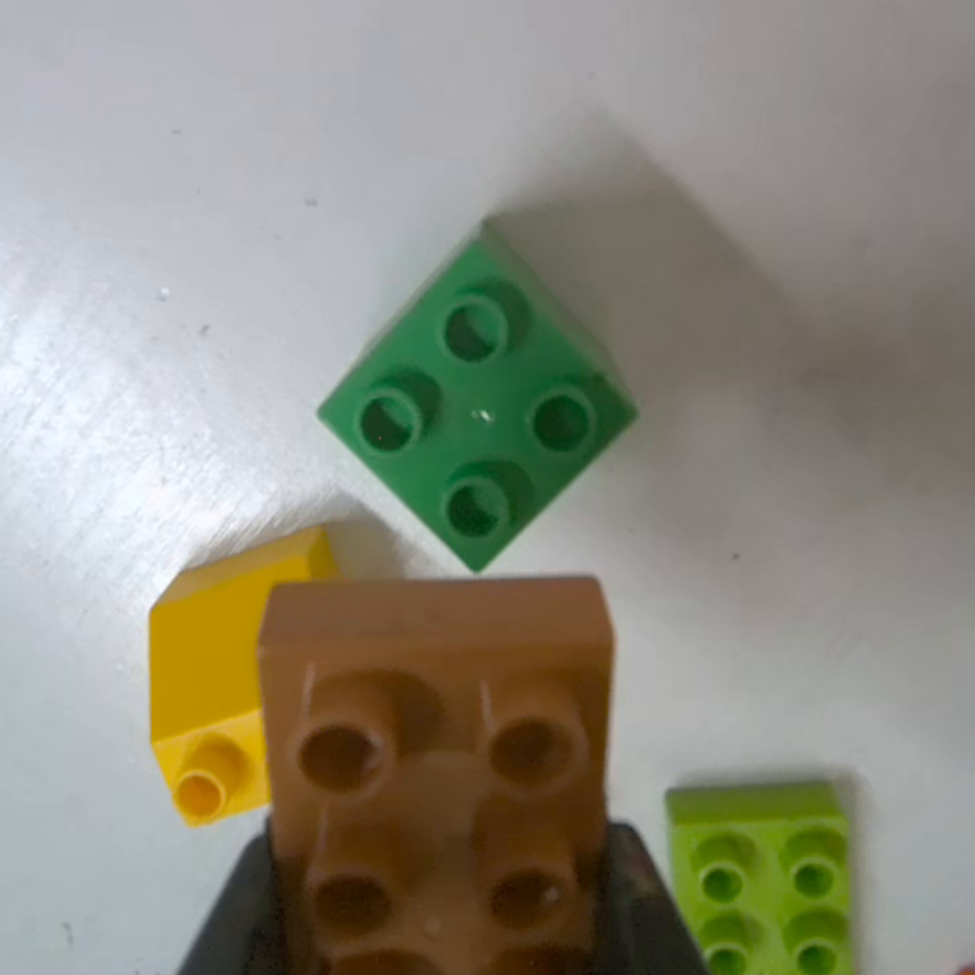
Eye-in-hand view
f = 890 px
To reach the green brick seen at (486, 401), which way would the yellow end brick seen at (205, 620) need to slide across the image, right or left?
Right

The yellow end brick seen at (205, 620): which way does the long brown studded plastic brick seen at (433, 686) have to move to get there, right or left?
Left

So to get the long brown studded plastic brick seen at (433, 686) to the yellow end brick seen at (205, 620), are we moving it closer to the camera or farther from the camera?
Farther

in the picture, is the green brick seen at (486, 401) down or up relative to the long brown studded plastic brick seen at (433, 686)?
Up

